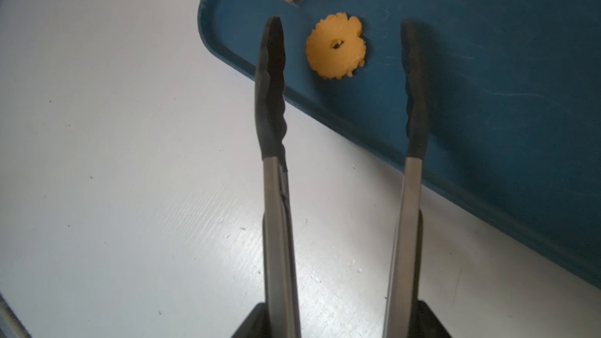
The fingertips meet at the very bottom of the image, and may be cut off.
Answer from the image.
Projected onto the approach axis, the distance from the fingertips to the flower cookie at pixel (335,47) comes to 131 mm.
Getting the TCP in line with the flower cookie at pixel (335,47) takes 2 mm left and 81 mm up.
